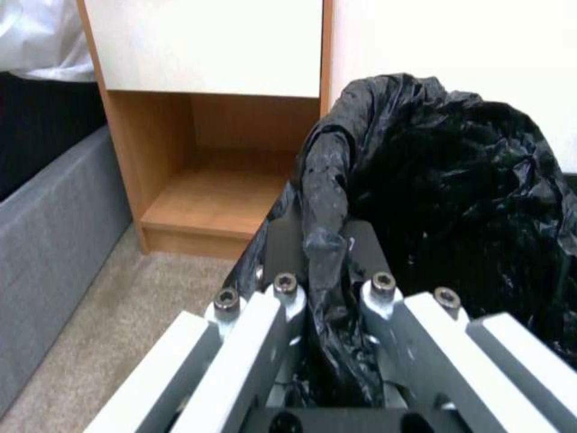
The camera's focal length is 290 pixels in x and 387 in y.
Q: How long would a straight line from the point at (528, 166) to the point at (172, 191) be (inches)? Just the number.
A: 25.6
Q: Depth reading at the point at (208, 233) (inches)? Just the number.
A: 23.5
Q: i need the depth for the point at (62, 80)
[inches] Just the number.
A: 19.5
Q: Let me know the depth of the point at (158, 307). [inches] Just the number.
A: 21.5
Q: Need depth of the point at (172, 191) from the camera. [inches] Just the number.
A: 26.8
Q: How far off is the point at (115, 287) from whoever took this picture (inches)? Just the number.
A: 22.7
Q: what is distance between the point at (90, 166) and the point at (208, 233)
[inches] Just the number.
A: 9.7
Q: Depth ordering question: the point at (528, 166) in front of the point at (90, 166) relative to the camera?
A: yes
